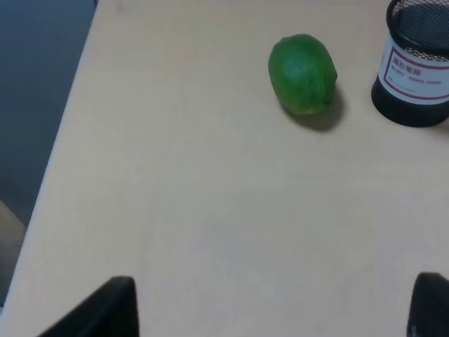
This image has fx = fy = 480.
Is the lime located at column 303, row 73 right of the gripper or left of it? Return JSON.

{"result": "right"}

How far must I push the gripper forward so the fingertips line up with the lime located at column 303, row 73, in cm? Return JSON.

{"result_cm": 31.0}

